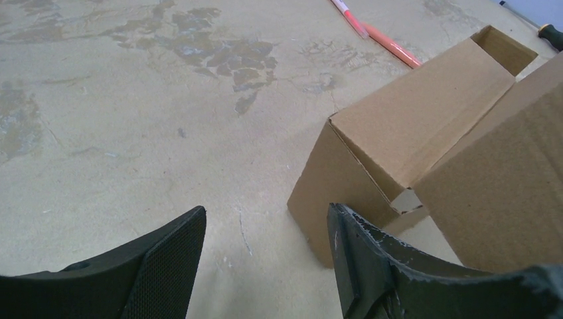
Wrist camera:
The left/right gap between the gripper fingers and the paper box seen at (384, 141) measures 6 cm right.
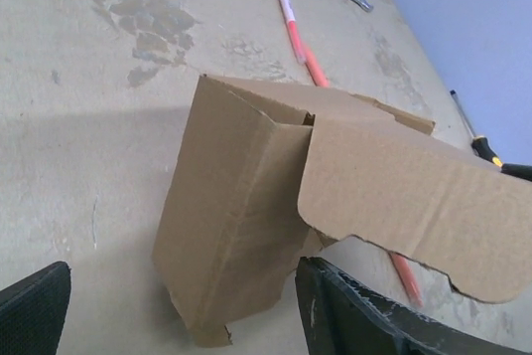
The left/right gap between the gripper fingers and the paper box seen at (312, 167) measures 4 cm right.
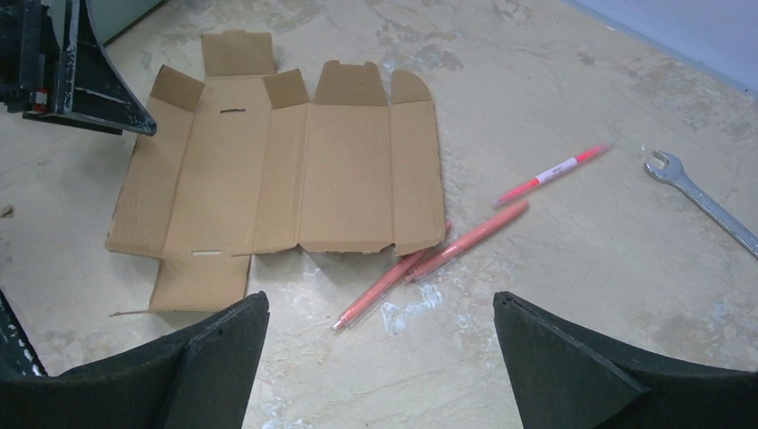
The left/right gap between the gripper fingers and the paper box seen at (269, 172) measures 12 cm left.
